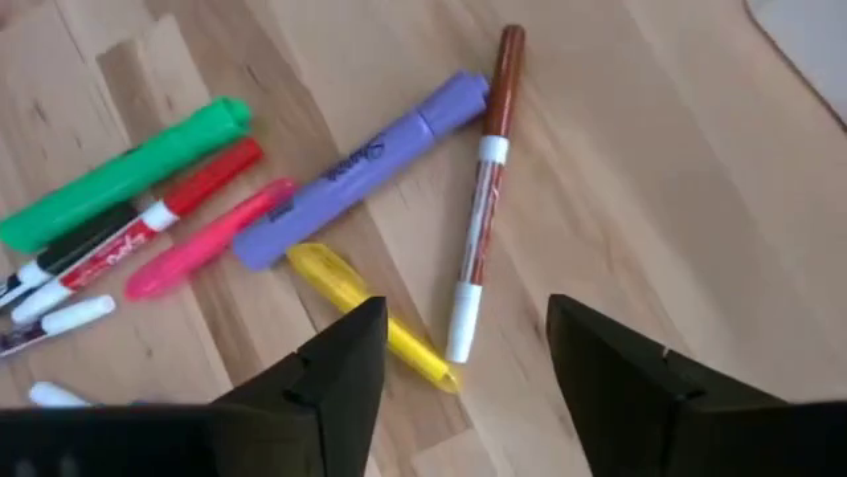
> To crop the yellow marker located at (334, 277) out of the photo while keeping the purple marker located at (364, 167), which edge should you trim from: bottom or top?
Bottom.
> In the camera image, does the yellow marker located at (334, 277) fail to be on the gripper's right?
Yes.
